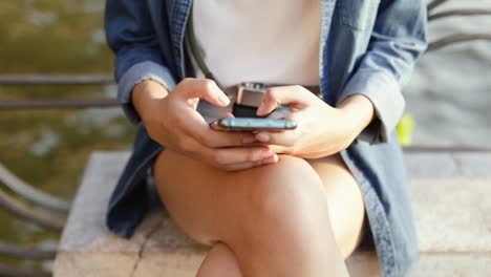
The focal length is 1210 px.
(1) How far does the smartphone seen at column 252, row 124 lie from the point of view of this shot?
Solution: I'd estimate 161.4 centimetres.
